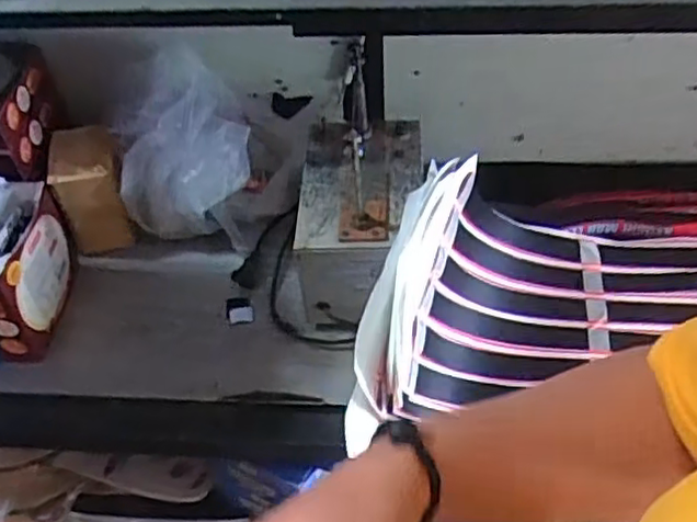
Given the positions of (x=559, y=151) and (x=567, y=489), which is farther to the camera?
(x=559, y=151)

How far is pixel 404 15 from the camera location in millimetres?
589

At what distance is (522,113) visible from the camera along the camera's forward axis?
31.43 inches

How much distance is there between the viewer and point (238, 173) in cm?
72.9

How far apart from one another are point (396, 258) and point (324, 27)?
20.1 cm

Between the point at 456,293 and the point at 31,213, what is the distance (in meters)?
0.435

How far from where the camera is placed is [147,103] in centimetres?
76.3

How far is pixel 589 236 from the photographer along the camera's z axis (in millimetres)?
763

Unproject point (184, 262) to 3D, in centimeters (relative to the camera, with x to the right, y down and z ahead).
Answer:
(-18.1, 0.2, 80.9)

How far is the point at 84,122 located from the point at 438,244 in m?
0.420

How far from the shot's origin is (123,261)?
0.810 metres

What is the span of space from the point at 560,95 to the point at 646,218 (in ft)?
0.518

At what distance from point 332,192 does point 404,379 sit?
0.199 meters

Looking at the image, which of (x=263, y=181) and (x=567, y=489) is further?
(x=263, y=181)

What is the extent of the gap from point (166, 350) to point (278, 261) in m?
0.151

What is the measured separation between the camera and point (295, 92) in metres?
0.803

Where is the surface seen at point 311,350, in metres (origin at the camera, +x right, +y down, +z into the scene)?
(-0.036, 0.087, 0.716)

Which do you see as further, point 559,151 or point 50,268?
point 559,151

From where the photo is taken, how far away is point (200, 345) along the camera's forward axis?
71.9cm

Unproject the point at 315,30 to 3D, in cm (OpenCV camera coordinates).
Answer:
(-2.8, -19.2, 60.7)

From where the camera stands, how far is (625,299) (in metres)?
0.714

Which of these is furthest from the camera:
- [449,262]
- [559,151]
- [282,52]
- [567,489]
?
[559,151]

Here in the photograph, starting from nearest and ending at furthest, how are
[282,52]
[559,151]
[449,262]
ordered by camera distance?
[449,262] → [282,52] → [559,151]
